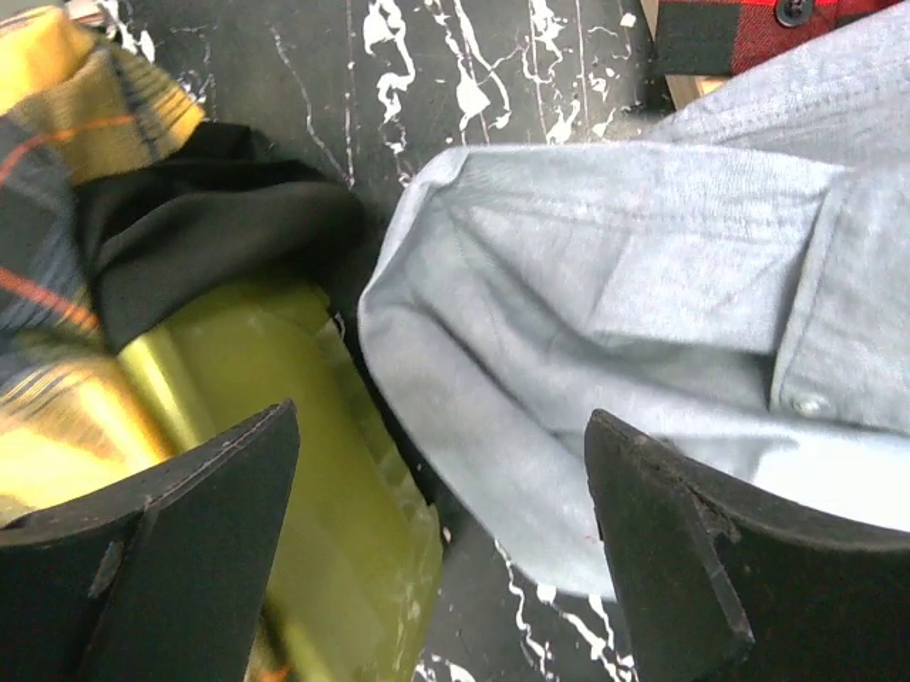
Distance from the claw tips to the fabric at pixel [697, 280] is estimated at 0.096 m.
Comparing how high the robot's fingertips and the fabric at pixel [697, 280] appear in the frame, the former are lower.
